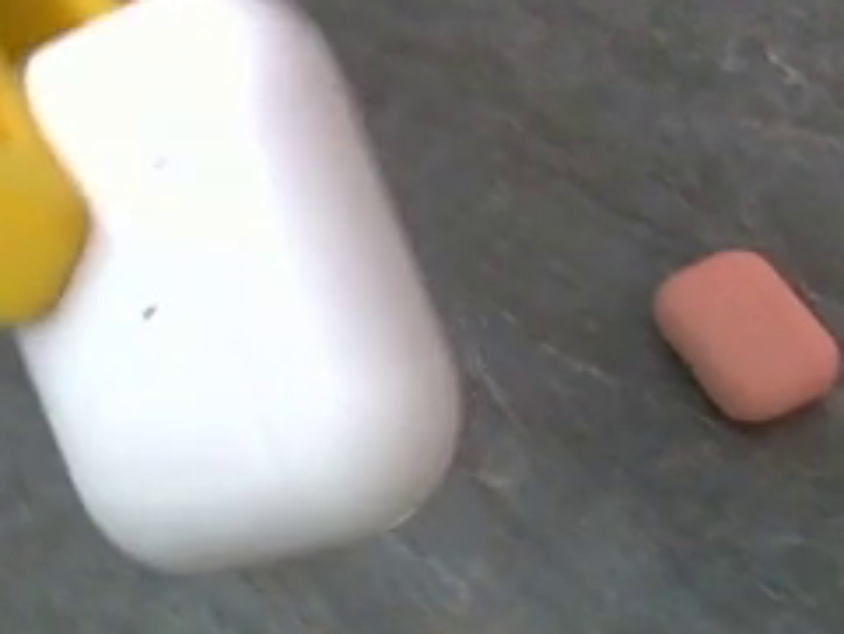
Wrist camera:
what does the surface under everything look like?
it's a dark grey surface with a stone-like pattern and lighter streaks.
In this image, is the coral-pink case seen at (x=747, y=334) narrower than 120 millimetres?
yes
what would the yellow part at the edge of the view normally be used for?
it looks like part of a gripper, which is normally used for grasping and holding things.
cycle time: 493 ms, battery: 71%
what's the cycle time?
493 ms
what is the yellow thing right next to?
the yellow thing is right up against the white rounded object.
Estimate depth: the coral-pink case seen at (x=747, y=334).
443 millimetres
